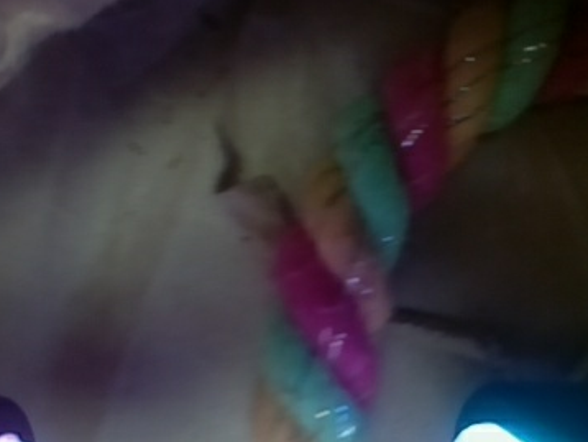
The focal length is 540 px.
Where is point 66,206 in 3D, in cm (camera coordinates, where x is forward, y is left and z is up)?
(8.8, 3.8, 0.3)

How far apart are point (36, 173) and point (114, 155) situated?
0.044ft

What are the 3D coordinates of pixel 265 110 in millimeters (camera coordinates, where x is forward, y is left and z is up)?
(90, 5, 18)

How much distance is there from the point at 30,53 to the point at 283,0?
4.3cm

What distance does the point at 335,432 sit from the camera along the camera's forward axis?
0.237 feet

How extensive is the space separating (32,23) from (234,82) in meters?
0.035

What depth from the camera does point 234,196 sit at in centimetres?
8.8

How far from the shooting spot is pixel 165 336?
8.9cm

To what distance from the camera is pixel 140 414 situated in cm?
8.8

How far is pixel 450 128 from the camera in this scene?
0.081 metres

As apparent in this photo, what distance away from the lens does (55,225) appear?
0.087 metres

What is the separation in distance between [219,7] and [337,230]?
43 millimetres

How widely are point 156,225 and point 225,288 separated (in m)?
0.016

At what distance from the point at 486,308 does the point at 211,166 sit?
50 millimetres

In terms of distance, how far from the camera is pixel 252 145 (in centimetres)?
9.0

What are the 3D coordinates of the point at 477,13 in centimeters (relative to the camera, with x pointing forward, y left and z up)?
(8.1, -2.7, 3.0)

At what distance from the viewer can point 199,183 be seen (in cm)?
9.0

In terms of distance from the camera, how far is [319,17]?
91mm
